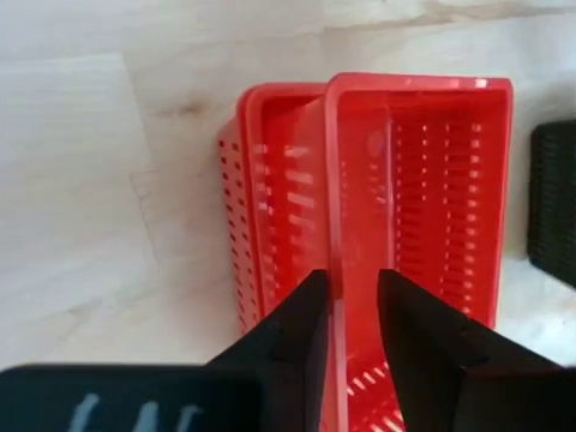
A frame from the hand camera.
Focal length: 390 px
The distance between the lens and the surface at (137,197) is 6.5 inches.
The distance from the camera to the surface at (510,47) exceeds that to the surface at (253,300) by 4.8 inches.
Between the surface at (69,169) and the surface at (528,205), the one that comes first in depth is the surface at (69,169).
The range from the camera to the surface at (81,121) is 6.0 inches.
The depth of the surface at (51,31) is 5.6 inches.
